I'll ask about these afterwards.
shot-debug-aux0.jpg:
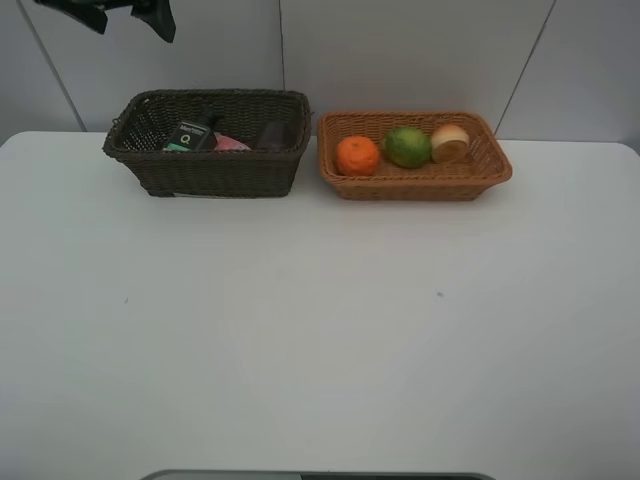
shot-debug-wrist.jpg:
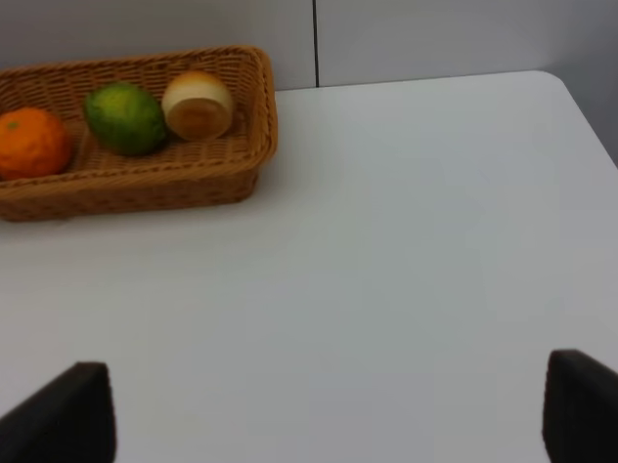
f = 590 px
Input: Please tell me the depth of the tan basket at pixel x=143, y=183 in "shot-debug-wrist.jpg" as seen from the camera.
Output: 48.7 cm
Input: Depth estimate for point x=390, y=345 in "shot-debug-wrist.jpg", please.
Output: 42.9 cm
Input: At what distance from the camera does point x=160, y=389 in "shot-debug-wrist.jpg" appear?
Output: 41.6 cm
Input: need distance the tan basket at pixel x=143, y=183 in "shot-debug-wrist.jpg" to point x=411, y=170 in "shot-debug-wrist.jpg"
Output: 24.8 cm
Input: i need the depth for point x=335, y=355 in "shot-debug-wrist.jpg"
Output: 42.6 cm
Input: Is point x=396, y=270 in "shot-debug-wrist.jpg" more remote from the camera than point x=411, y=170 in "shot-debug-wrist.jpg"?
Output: no
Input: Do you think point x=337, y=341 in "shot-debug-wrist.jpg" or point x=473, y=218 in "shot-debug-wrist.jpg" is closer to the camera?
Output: point x=337, y=341 in "shot-debug-wrist.jpg"
